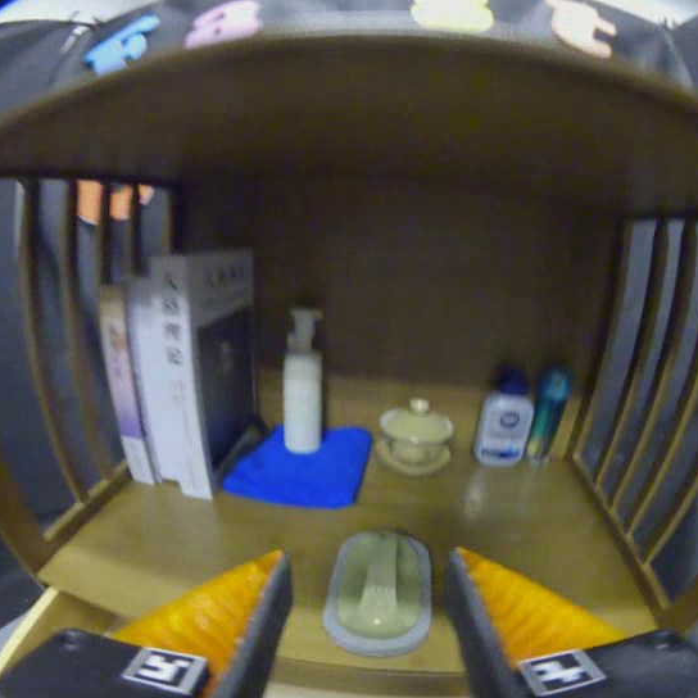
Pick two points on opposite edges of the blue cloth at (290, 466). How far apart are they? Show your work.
True span ~ 14.2 cm
Edge pixels: (234, 466), (365, 468)
Apparent span = sqrt((365 - 234)**2 + (468 - 466)**2) = 131 px
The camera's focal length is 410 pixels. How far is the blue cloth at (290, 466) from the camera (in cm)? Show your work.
Distance from the camera = focal length * true span / apparent span = 410 * 14.2 / 131 = 44.4 cm
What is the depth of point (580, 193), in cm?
30.9
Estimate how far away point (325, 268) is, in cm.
44.3
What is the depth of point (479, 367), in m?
0.48
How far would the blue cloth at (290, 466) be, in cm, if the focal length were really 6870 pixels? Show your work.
Distance from the camera = focal length * true span / apparent span = 6870 * 14.2 / 131 = 744.7 cm
